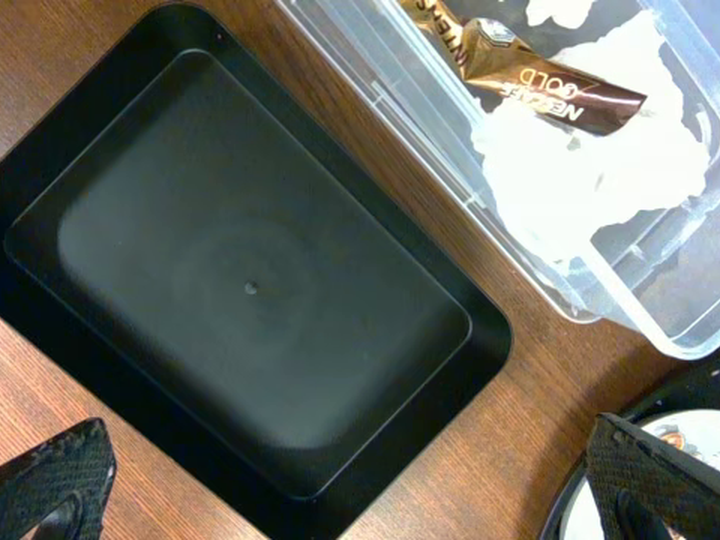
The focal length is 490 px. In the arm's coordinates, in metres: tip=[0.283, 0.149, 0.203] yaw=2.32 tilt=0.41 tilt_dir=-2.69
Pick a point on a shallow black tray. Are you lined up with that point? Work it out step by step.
Shallow black tray: pixel (177, 237)
Spot straight below the gripper: (309, 302)
Gap right in the picture ≈ -0.079 m
Gap up in the picture ≈ 0.039 m
Picture right, in the arm's axes = (cos(yaw), sin(yaw)) = (cos(2.32), sin(2.32)) = (-0.681, 0.732)
Picture up, in the arm's axes = (-sin(yaw), cos(yaw)) = (-0.732, -0.681)
Move = gap right * picture right + gap up * picture up = -0.079 * (-0.681, 0.732) + 0.039 * (-0.732, -0.681) = (0.025, -0.084) m
New position = tip + move = (0.283, 0.149) + (0.025, -0.084) = (0.308, 0.065) m
Distance to move = sqrt(0.025^2 + (-0.084)^2) = 0.088 m
Lined up (within 0.02 m)? 0.088 >= 0.02, so no
